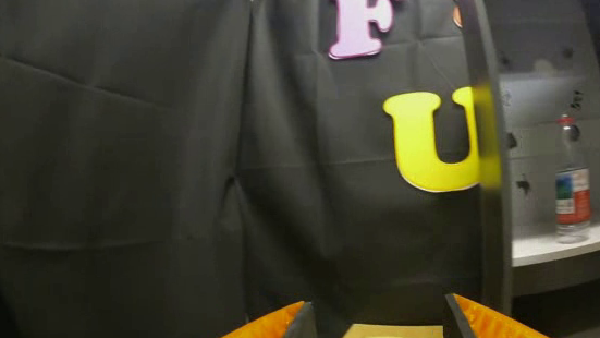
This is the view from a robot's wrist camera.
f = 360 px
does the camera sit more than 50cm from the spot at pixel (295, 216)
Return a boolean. true
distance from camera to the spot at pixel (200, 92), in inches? 45.1in
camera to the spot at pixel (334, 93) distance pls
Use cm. 109.1cm
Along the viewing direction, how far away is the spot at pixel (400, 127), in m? 0.967m
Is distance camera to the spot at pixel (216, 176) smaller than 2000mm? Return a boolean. true
